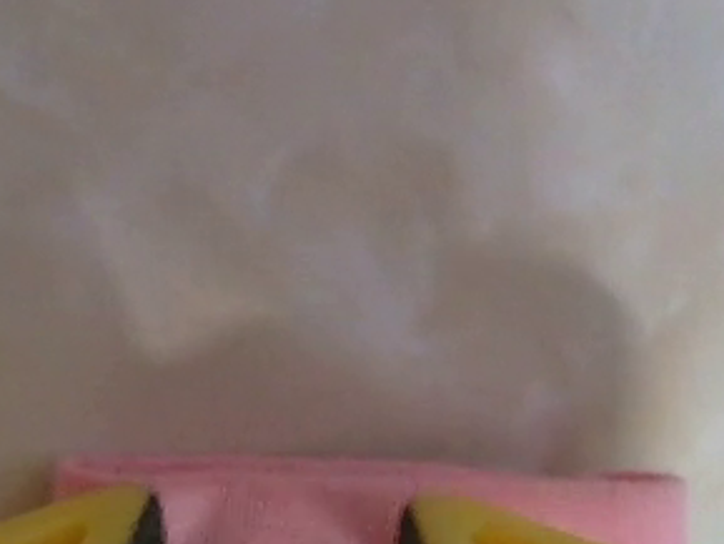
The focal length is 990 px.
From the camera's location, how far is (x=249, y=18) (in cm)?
9.8

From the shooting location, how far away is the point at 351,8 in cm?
10.3

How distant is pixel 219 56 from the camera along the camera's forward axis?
9.8cm

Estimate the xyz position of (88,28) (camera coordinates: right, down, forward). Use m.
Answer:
(-0.026, -0.023, 0.091)

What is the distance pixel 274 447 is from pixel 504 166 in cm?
4.1

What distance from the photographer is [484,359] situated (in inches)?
4.68

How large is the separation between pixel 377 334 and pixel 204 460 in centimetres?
2.4

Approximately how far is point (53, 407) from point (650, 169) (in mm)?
76

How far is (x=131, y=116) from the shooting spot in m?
0.095

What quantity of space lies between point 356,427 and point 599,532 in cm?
2.7

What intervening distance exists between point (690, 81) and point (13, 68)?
0.082 m

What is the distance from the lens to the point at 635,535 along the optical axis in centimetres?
10.9

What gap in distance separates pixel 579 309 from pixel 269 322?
4.0 cm

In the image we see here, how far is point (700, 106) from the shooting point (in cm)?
12.6

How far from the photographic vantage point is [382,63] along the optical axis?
0.106 metres

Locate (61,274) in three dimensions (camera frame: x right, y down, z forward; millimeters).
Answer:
(-29, 0, 95)

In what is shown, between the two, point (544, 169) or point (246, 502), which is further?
point (544, 169)

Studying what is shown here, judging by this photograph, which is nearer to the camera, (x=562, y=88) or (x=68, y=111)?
(x=68, y=111)

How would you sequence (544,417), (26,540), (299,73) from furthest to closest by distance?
(544,417)
(299,73)
(26,540)

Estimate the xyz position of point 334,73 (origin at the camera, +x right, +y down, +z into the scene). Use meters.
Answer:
(-0.003, -0.021, 0.103)

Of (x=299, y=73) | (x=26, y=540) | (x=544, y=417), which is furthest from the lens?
(x=544, y=417)

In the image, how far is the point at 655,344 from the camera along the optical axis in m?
0.130

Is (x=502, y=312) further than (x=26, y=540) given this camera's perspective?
Yes
